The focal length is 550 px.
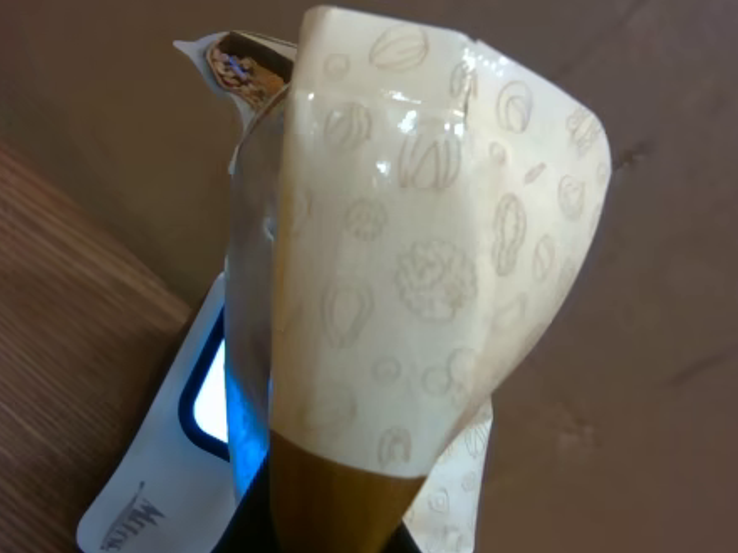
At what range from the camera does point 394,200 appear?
62mm

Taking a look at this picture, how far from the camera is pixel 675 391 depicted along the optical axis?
0.896ft

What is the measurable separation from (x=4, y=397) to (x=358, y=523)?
230 mm

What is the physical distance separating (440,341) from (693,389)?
25.9 cm

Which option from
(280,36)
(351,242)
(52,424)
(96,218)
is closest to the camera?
(351,242)

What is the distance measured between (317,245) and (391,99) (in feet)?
0.06

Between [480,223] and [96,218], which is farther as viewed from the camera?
[96,218]

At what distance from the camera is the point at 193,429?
0.20 meters

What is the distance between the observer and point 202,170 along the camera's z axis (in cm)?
30.2

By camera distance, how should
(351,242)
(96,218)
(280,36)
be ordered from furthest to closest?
(96,218) > (280,36) > (351,242)

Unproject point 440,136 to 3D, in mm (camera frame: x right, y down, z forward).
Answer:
(8, -16, 64)

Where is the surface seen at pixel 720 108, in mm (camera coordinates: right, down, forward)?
(135, -65, 217)

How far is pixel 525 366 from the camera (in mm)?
293

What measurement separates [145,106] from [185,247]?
0.278 ft

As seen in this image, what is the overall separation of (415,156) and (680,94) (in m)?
0.20

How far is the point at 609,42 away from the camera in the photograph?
21.8cm

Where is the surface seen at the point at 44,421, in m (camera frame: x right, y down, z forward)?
(-0.146, 0.065, 0.234)

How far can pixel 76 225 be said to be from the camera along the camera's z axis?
310 mm

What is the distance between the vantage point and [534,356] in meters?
0.29

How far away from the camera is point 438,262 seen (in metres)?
0.06

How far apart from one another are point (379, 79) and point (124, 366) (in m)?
0.26

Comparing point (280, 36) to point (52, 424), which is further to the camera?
point (280, 36)
